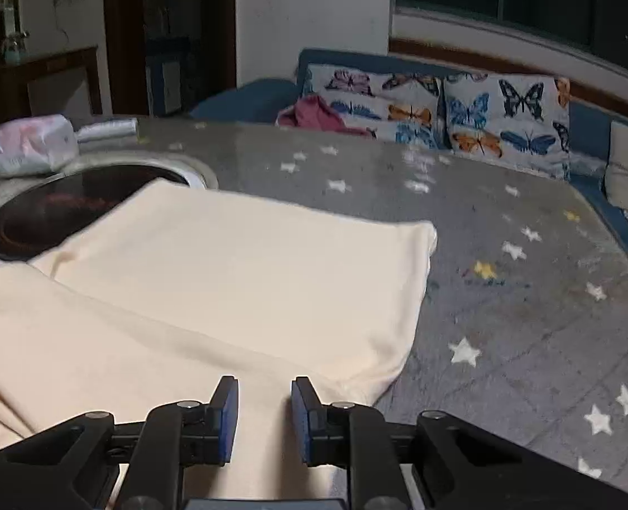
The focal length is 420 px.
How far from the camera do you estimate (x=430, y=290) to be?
0.973ft

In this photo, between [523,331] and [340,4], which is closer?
[523,331]

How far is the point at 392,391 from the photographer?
8.41 inches

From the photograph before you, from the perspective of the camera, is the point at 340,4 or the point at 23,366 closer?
the point at 23,366

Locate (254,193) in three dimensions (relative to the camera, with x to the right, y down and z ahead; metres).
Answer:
(-0.061, -0.063, 0.422)

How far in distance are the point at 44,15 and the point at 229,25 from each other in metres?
1.39

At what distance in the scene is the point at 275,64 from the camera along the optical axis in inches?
79.66

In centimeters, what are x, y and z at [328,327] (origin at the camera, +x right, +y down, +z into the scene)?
(0.9, 4.3, 24.7)

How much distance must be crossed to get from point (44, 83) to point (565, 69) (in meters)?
3.33

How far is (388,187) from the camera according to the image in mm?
458

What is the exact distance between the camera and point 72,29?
2.05 m

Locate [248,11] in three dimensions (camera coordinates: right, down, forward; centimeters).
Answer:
(-30.1, -128.9, 189.3)

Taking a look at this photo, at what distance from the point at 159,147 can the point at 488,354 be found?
1.652 ft

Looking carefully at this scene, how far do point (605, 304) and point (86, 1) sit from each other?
9.344 ft

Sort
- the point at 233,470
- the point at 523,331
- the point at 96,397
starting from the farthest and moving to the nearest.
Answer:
the point at 523,331
the point at 96,397
the point at 233,470

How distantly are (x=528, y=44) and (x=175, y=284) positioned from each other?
2.60 meters

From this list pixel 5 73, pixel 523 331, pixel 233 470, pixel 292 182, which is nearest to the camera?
pixel 233 470

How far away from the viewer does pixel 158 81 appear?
9.786 ft

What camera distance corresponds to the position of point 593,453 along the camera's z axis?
176 mm

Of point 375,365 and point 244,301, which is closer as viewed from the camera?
point 375,365

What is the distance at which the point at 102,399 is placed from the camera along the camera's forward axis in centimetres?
15.5

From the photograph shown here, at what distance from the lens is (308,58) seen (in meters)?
1.86

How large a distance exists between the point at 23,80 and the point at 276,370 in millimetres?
2341
